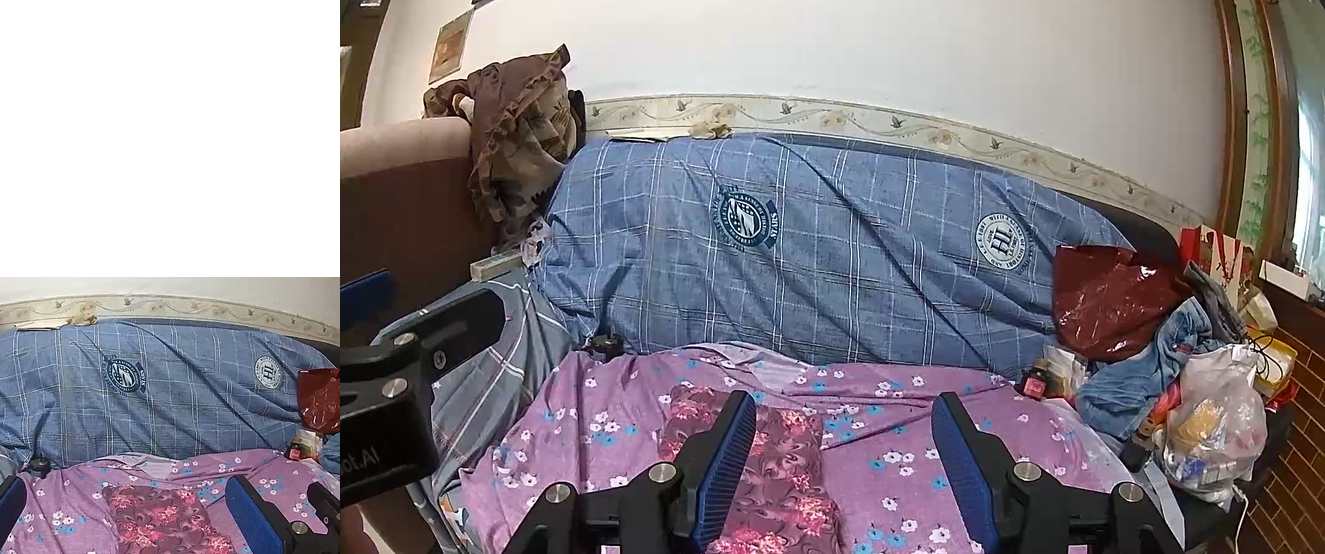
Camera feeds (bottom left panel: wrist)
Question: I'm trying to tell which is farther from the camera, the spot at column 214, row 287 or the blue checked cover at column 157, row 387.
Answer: spot at column 214, row 287

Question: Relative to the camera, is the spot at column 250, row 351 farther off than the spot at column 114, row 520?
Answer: yes

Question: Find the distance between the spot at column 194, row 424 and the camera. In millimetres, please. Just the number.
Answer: 770

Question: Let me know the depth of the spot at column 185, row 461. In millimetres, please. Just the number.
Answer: 707

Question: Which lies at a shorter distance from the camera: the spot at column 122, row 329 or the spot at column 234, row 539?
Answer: spot at column 234, row 539

